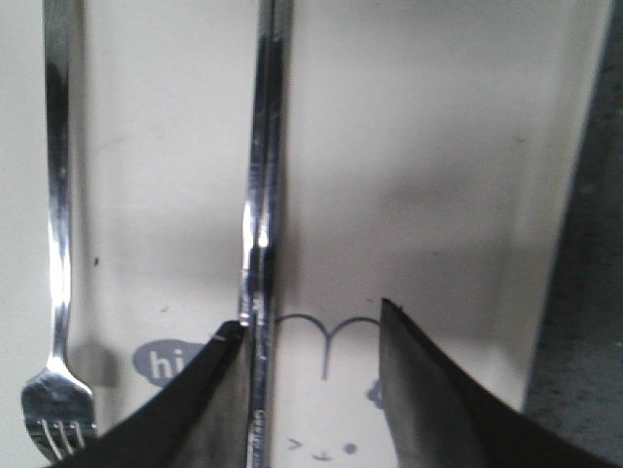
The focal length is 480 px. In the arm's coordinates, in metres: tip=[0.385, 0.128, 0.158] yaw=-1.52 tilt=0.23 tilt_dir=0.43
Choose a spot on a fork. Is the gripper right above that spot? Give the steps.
Fork: at (56, 402)
Going straight down, the gripper lands at: (330, 300)
Error right in the image ≈ -0.085 m
Error up in the image ≈ -0.027 m
Image right, in the arm's axes = (cos(yaw), sin(yaw)) = (cos(-1.52), sin(-1.52)) = (0.051, -0.999)
Image up, in the arm's axes = (-sin(yaw), cos(yaw)) = (0.999, 0.051)
Move = error right × image right + error up × image up = -0.085 × (0.051, -0.999) + (-0.027) × (0.999, 0.051) = (-0.031, 0.084) m
New position = tip + move = (0.385, 0.128) + (-0.031, 0.084) = (0.354, 0.212) m
Length of the move = √((-0.031)² + 0.084²) = 0.090 m
Lined up (within 0.02 m)? 0.090 ≥ 0.02, so no
